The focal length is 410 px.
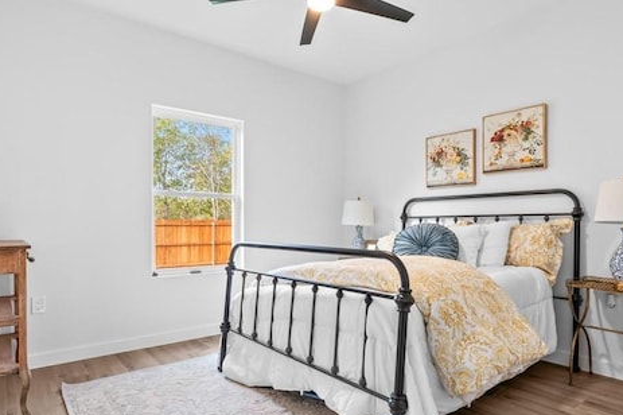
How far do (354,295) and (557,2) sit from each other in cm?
280

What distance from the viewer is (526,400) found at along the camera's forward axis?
2340 millimetres

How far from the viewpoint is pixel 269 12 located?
10.8 feet

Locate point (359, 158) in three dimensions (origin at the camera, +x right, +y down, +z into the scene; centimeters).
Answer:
(55, -55, 470)

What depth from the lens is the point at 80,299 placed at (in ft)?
10.0

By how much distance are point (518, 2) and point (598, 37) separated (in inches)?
23.9

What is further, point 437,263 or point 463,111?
point 463,111

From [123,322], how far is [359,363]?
2.25 meters

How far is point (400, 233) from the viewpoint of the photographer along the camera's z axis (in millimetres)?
3338

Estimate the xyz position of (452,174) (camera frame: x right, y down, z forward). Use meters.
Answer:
(1.29, -0.29, 3.75)

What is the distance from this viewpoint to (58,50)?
121 inches

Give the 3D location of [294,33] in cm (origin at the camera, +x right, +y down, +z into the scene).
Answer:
(-15, -148, 361)

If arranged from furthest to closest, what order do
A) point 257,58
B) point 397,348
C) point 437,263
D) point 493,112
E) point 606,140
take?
1. point 257,58
2. point 493,112
3. point 606,140
4. point 437,263
5. point 397,348

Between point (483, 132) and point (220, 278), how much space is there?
2.69 metres

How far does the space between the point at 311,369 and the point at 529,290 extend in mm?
1554

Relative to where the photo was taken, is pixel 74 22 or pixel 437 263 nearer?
pixel 437 263

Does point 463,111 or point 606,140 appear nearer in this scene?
point 606,140

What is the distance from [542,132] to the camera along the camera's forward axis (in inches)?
124

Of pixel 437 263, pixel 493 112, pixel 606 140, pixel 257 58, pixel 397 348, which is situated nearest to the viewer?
pixel 397 348

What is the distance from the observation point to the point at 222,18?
338 cm

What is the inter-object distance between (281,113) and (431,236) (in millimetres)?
2099

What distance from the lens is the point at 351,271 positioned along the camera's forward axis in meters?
2.07

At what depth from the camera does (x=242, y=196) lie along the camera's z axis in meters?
4.03
